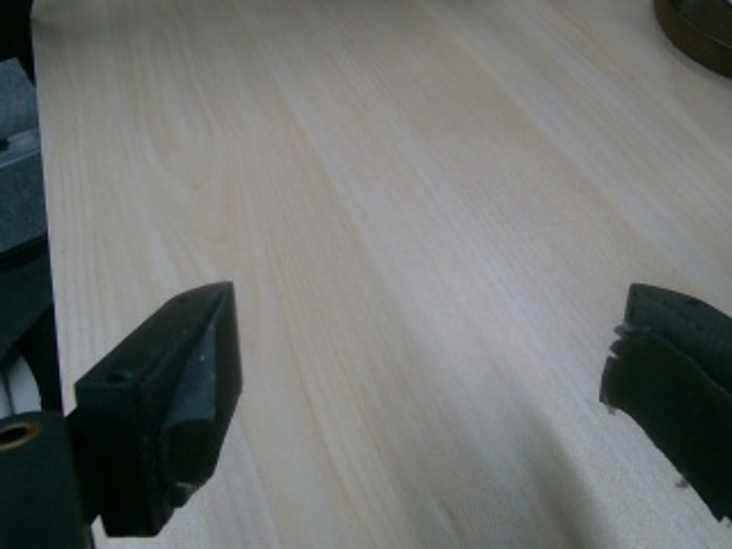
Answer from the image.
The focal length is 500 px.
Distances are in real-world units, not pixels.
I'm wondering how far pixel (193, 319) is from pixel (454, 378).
Roughly 8.5 cm in a straight line.
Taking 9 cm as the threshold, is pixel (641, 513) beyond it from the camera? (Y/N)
Y.
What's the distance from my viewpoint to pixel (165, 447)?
Close to 6.9 cm.
